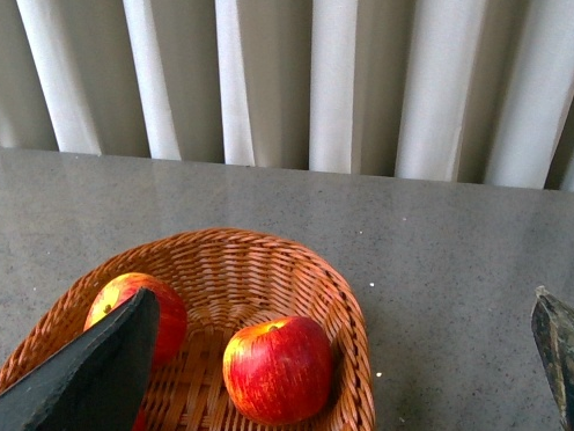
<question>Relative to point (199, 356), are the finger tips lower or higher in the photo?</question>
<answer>Higher</answer>
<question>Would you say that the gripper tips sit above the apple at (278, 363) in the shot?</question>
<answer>Yes</answer>
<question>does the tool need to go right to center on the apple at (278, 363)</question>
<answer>No</answer>
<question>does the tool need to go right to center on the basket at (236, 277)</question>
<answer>No</answer>
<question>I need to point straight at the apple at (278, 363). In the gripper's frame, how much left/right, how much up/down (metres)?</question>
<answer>Left by 0.021 metres; down by 0.155 metres</answer>
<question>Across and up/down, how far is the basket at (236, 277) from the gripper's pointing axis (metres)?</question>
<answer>Left by 0.067 metres; down by 0.204 metres</answer>
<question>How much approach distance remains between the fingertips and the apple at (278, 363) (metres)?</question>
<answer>0.120 metres</answer>
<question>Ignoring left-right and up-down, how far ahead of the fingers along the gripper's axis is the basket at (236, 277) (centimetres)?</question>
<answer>26.6 centimetres</answer>
